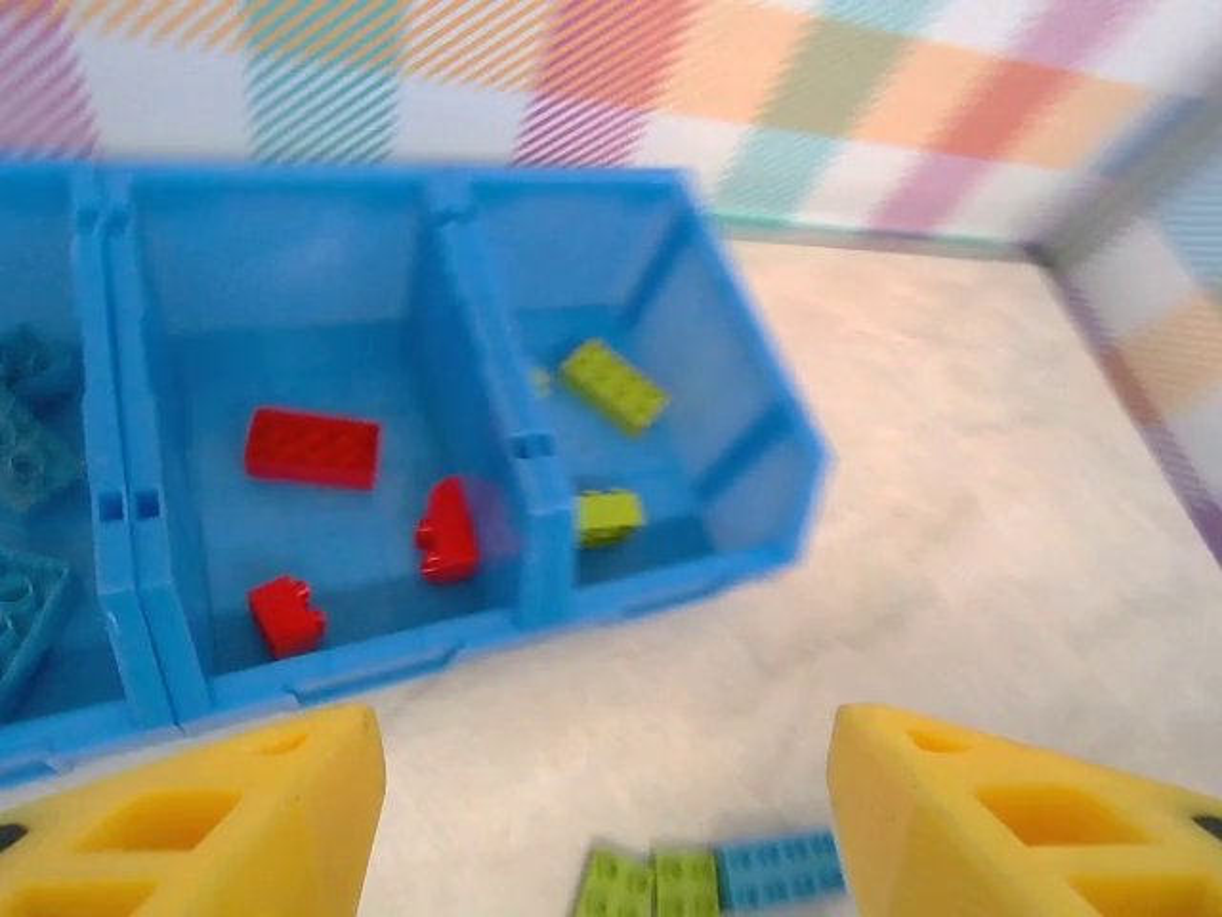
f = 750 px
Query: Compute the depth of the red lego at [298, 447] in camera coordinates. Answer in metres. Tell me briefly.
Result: It's about 0.386 m away.
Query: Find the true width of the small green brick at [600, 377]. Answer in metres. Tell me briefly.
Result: About 0.035 m, judging by the image.
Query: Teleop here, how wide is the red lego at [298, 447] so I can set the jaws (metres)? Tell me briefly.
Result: About 0.035 m across.
